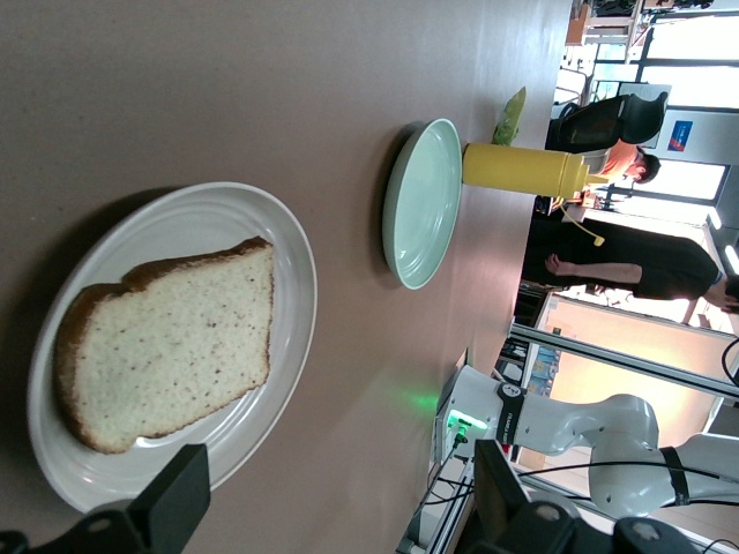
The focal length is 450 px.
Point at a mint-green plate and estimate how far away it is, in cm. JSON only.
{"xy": [424, 187], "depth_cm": 55.3}
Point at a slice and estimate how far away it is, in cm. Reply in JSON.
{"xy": [159, 346], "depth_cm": 23.9}
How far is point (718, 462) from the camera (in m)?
0.744
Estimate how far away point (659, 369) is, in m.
1.345
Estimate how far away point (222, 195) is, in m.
0.257
